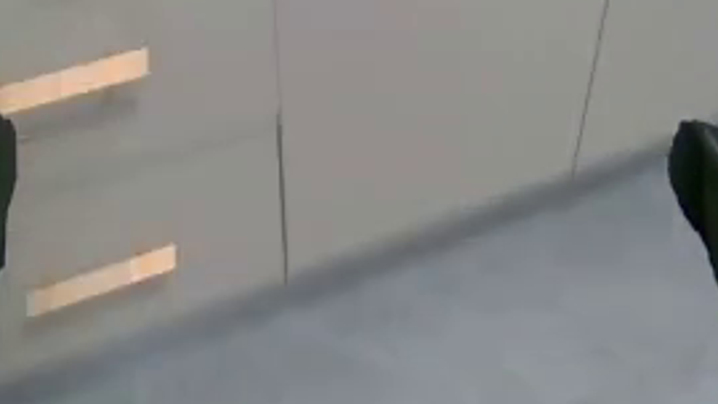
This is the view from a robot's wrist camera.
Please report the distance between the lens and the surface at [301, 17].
32.0 inches.
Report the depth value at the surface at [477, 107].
40.6 inches.
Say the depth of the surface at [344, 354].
39.1 inches.
